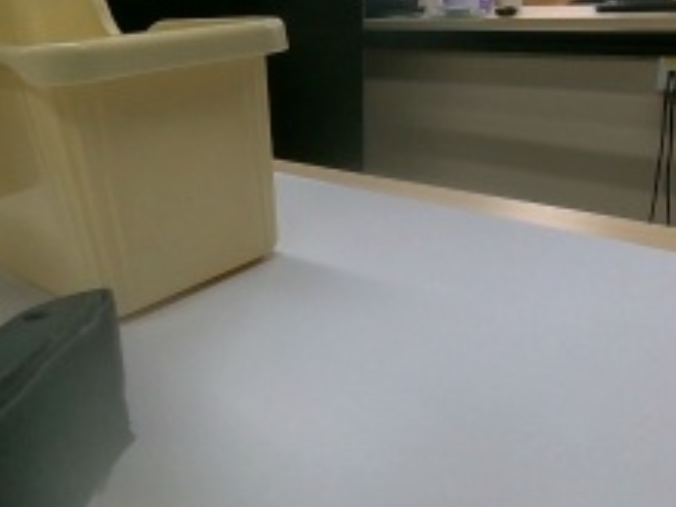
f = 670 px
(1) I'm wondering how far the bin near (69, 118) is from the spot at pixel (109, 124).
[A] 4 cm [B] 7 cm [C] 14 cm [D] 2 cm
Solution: D
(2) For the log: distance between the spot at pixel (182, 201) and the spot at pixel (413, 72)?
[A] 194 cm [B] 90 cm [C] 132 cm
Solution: C
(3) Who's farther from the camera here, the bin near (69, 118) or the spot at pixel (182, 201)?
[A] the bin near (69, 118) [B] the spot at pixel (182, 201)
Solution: B
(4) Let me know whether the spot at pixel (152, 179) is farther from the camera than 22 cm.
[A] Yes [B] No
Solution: A
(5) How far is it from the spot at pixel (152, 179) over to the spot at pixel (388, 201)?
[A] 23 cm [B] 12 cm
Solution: A
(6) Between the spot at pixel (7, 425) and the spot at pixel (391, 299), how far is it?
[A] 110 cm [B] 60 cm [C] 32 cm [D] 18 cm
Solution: C
